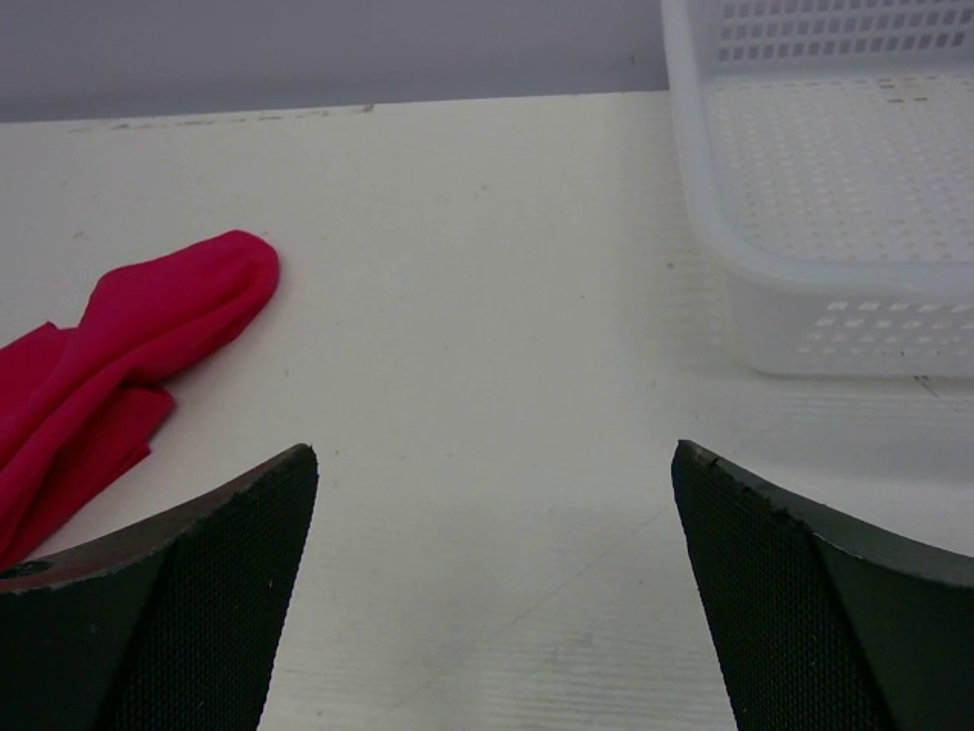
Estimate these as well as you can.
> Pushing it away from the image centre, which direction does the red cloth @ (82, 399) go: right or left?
left
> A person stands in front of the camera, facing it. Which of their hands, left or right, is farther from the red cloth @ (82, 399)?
left
